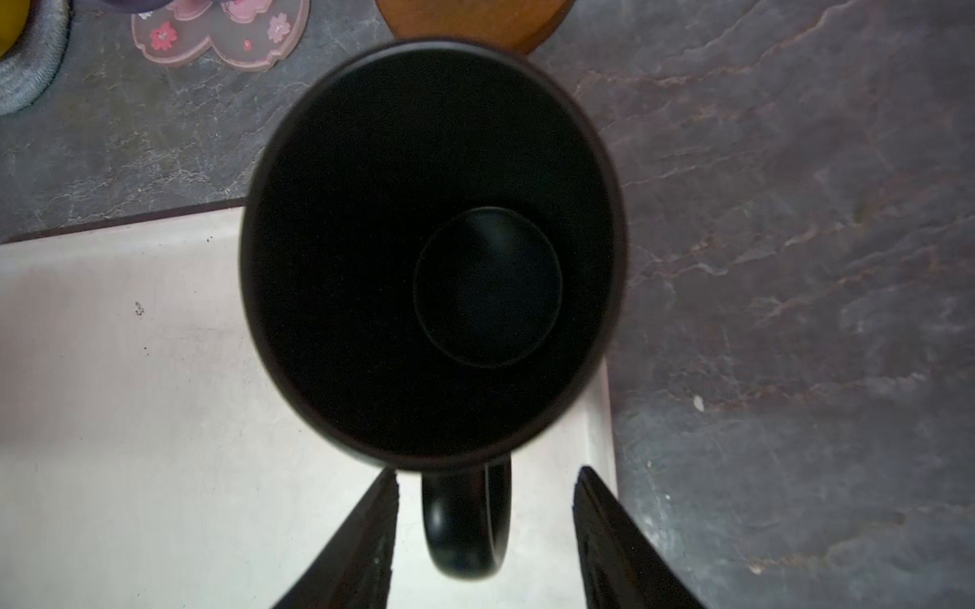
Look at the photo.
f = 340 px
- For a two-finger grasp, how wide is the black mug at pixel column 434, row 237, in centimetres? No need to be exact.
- Roughly 8cm.
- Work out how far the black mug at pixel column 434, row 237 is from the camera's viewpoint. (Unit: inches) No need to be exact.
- 6in from the camera.
